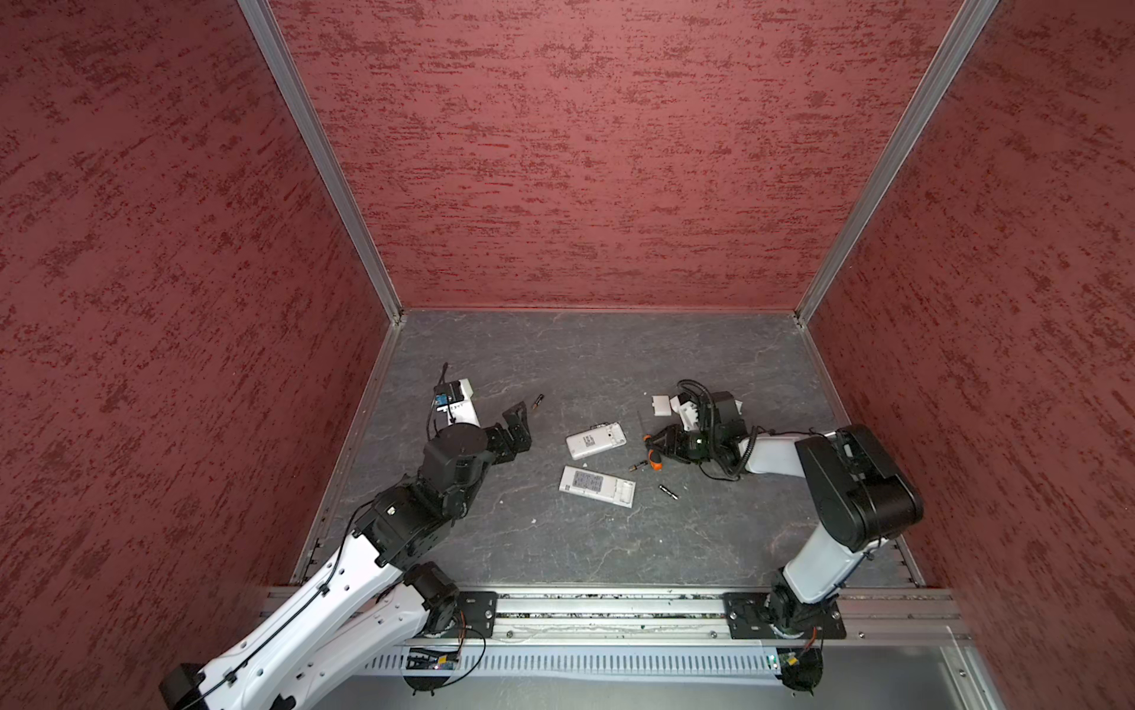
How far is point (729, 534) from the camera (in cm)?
85.3
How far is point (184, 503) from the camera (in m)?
0.604
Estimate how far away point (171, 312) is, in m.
0.588
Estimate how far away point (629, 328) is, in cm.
121.3
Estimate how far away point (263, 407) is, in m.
0.757
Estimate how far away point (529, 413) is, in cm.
102.5
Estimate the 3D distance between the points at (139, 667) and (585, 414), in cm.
78.8
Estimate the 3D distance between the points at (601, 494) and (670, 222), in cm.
65.3
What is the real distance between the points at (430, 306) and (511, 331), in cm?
27.7
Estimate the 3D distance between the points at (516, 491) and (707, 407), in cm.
42.8
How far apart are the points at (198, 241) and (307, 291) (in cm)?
25.6
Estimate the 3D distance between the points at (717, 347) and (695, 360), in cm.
8.7
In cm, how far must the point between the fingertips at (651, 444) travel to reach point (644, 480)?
8.2
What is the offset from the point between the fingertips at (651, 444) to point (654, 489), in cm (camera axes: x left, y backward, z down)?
0.1, 5.1, 8.3
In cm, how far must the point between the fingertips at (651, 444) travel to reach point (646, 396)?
14.1
